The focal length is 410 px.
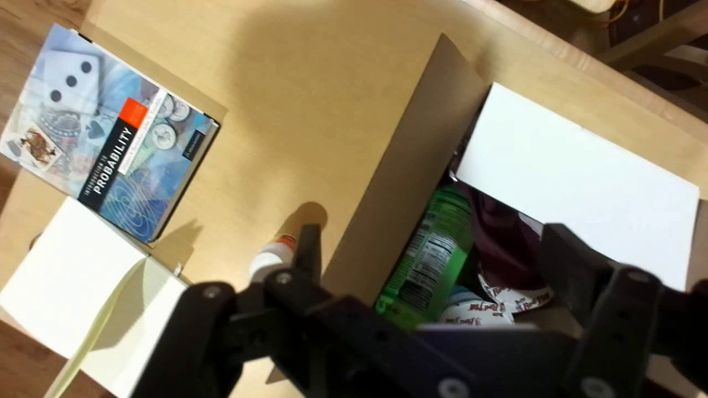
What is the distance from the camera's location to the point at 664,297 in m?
0.115

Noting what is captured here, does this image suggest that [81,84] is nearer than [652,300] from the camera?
No

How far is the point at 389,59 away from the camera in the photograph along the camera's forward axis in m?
0.528

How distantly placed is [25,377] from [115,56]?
1.832 metres

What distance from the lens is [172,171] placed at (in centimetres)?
54.0

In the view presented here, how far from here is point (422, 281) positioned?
408 millimetres

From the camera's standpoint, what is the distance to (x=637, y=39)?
72.9 cm

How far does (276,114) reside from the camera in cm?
54.8

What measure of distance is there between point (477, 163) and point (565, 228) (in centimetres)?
17.3

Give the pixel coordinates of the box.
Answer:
[395,172]

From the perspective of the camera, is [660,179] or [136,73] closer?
[660,179]

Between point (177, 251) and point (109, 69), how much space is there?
0.257m

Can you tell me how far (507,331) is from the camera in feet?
0.322

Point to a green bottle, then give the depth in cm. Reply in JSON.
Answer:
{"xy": [428, 255], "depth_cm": 41.9}

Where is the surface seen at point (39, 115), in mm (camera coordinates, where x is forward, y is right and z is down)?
(541, -422, -112)

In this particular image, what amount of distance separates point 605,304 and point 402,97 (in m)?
0.465

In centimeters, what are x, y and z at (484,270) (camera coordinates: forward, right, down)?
(45.9, 14.4, 7.9)

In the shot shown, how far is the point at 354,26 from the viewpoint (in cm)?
52.6

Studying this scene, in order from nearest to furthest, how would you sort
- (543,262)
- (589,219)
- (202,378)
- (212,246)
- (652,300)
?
(202,378), (652,300), (543,262), (589,219), (212,246)
